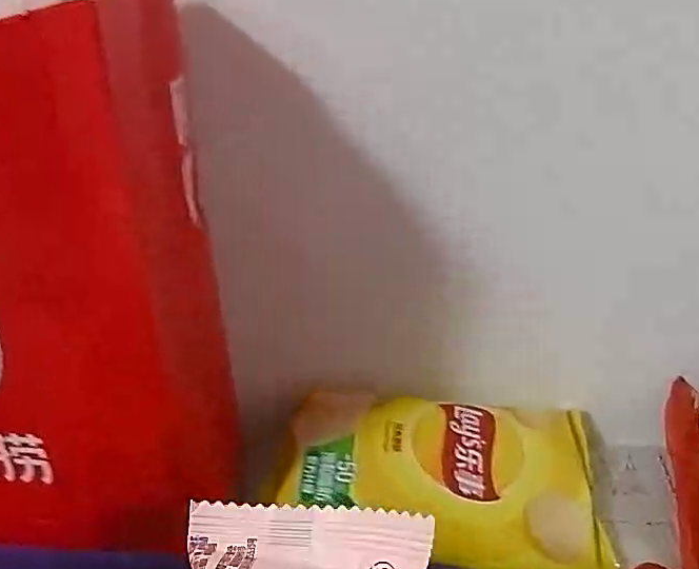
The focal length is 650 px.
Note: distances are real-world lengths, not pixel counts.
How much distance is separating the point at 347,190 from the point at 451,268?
0.068m

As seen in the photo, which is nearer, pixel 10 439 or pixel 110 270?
pixel 110 270

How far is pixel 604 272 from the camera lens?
34.2 centimetres

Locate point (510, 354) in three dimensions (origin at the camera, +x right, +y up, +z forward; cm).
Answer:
(9.2, -3.8, 36.6)

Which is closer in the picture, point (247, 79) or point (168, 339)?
point (168, 339)

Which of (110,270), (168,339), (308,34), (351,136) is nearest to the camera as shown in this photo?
(110,270)

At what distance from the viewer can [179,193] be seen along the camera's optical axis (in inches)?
10.29

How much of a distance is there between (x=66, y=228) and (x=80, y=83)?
5.1cm

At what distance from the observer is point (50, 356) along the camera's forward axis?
23.1 cm

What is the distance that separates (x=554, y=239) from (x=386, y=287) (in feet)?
0.305

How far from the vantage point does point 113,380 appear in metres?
0.235

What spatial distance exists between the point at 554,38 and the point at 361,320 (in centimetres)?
18.1

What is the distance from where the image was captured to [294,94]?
297mm

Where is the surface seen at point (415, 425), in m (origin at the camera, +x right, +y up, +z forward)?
(0.035, -0.073, 0.335)

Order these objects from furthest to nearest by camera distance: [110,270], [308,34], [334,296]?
[334,296] → [308,34] → [110,270]

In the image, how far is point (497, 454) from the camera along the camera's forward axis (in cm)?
32.2

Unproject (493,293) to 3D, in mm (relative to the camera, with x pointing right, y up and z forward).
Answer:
(77, -3, 349)

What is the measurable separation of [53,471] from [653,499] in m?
0.338

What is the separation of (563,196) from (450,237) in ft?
0.208

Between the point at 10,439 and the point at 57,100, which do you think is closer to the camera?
the point at 57,100

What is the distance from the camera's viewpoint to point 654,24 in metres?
0.276

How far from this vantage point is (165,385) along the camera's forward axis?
23.7 centimetres

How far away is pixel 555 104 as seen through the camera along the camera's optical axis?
29.9 centimetres
